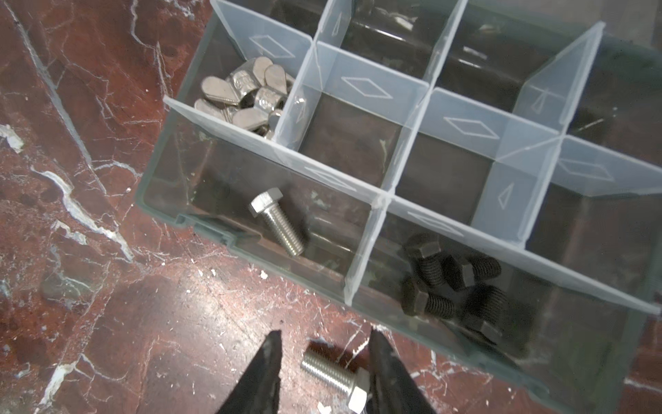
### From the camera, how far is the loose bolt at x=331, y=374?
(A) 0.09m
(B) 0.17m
(B) 0.17m

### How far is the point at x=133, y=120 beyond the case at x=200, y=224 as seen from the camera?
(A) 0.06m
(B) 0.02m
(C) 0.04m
(A) 0.06m

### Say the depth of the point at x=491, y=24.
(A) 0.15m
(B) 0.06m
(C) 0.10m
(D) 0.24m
(A) 0.15m

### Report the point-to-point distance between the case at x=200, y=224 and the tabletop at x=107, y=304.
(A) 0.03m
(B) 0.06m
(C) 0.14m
(C) 0.14m

